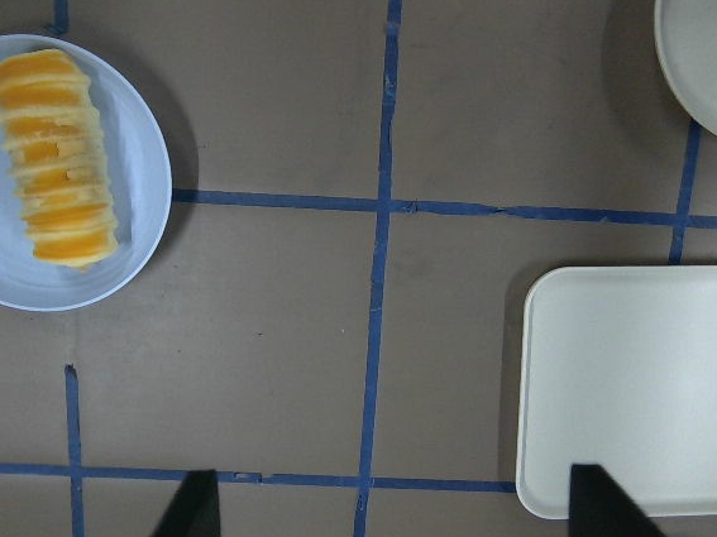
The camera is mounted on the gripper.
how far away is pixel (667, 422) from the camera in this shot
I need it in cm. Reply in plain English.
49.9 cm, roughly.
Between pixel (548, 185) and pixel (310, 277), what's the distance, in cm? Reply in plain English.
Around 20.0 cm.
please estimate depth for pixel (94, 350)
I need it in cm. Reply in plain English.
Looks like 47.4 cm.
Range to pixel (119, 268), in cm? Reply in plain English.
It's 45.0 cm away.
